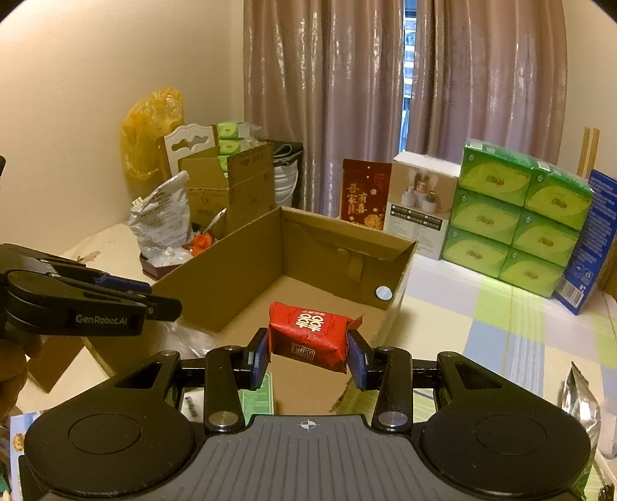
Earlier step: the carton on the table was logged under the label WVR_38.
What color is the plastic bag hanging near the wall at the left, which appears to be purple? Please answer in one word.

Yellow

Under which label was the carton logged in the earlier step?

The label WVR_38

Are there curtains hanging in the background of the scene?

Yes, curtains are hanging in the background.

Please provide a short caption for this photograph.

Gripper holding a packet above a carton

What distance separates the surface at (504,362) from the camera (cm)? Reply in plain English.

Depth: 32.2 centimeters.

